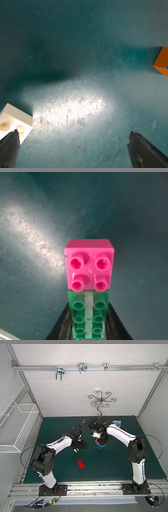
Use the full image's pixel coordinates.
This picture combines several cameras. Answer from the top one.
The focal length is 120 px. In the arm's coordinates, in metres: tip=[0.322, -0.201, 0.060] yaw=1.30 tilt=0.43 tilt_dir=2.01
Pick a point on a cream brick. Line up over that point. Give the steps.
Cream brick: pixel (11, 122)
Where the gripper would land: (61, 111)
Gap right in the image ≈ -0.051 m
Gap up in the image ≈ 0.008 m, ignoring height (the point only appears below the landing spot because of the viewpoint)
Image right, in the arm's axes = (cos(yaw), sin(yaw)) = (cos(1.30), sin(1.30)) = (0.267, 0.964)
Image up, in the arm's axes = (-sin(yaw), cos(yaw)) = (-0.964, 0.267)
Move = gap right × image right + gap up × image up = -0.051 × (0.267, 0.964) + 0.008 × (-0.964, 0.267) = (-0.021, -0.047) m
Goal = tip + move = (0.322, -0.201) + (-0.021, -0.047) = (0.301, -0.248) m
Length of the move = √((-0.021)² + (-0.047)²) = 0.051 m
Lined up before the move (within 0.02 m)? 0.051 ≥ 0.02, so no
